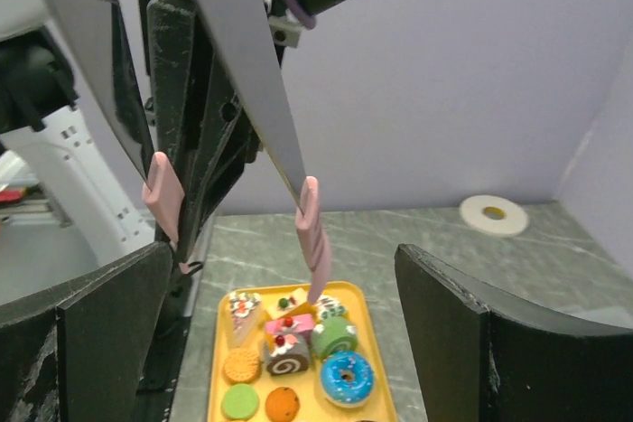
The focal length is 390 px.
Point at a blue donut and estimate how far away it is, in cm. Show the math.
Location: (348, 379)
Edges: (321, 379), (374, 379)
Size in the image = 374 − 321 = 53 px
Physical size ≈ 6.5 cm
Distance = focal length × physical size ÷ size in the image = 390 × 6.5 ÷ 53 = 47.8 cm
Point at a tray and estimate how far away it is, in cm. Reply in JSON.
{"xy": [350, 293], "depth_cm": 61.9}
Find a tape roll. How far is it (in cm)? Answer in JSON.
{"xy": [491, 213], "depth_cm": 76.6}
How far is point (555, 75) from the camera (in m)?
0.671
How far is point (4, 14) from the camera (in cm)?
30.3
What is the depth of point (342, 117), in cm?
70.2
